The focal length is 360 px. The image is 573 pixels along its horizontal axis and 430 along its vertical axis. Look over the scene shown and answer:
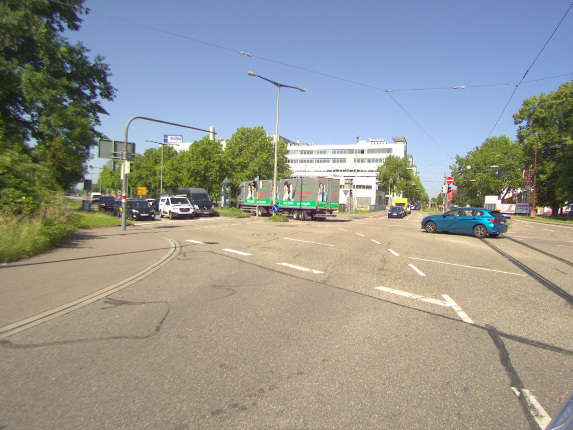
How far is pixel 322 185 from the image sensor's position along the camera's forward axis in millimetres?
29650

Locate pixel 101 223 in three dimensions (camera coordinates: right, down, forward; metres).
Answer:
(-9.68, 0.42, 19.12)

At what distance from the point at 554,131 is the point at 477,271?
69.8 meters

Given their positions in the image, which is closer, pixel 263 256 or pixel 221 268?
pixel 221 268

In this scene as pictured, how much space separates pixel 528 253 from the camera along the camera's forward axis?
1115cm

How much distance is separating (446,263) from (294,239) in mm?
6237

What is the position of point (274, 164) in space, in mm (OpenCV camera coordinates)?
(-2123, -8986, 66087)

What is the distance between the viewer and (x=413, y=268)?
8.09 metres

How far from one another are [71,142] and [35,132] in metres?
6.16

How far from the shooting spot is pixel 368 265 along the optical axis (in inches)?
332

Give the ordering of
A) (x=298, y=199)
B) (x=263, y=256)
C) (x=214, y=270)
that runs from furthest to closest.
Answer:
(x=298, y=199) > (x=263, y=256) > (x=214, y=270)

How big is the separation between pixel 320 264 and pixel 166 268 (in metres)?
3.48

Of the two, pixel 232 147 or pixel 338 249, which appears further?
pixel 232 147

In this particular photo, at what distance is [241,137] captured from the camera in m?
67.7

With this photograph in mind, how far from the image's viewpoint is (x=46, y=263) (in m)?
7.85

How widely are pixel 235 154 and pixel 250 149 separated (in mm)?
4423

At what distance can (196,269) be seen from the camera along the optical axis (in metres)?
7.92

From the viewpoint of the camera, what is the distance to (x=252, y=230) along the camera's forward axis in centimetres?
1794

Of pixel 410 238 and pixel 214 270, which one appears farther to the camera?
pixel 410 238

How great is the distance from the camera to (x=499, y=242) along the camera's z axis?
14.2 m

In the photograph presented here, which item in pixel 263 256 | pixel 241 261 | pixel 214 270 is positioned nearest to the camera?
pixel 214 270

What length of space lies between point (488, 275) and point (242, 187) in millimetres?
35900

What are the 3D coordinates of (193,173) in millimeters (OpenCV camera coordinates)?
(-16783, -7313, 65312)
